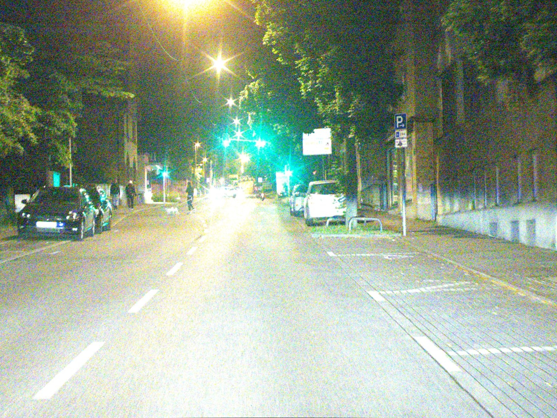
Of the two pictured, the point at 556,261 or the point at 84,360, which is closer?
the point at 84,360

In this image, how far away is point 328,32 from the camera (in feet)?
107

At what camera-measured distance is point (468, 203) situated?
34680 millimetres

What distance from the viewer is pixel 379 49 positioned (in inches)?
1338

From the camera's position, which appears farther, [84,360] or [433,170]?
[433,170]

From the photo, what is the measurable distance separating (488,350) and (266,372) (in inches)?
91.9

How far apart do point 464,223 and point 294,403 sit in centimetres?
2662

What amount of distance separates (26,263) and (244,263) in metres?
4.06

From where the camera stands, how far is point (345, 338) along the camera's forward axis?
458 inches

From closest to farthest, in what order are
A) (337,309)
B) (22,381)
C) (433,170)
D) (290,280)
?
(22,381) < (337,309) < (290,280) < (433,170)

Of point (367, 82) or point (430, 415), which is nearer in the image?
point (430, 415)

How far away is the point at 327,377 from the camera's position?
9.37 meters

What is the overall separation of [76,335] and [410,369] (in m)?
3.59

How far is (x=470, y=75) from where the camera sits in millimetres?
33309

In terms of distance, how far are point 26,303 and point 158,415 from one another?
745cm

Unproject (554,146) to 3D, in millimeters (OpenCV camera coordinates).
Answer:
(5452, -1230, 23587)

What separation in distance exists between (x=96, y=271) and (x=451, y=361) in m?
11.0

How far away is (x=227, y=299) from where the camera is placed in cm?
1537

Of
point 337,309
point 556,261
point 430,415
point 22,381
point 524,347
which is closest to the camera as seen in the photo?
point 430,415

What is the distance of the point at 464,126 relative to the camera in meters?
34.5

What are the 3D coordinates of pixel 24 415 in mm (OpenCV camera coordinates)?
(-1659, 1341, 7790)

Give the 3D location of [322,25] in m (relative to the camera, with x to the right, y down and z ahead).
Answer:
(1.20, -5.00, 32.66)

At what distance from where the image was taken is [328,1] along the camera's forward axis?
31705 millimetres
